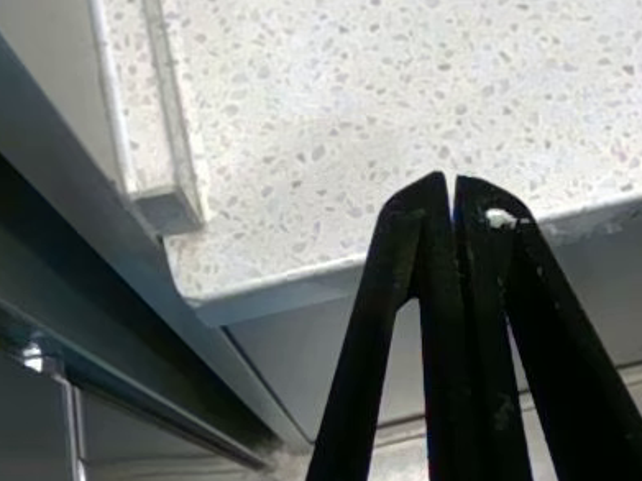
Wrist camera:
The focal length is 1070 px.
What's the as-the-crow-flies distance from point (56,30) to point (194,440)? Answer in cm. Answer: 43.5 centimetres.
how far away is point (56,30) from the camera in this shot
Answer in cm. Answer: 26.0 centimetres.
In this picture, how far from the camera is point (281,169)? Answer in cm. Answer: 34.9 centimetres.
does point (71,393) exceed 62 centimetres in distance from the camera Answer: No.
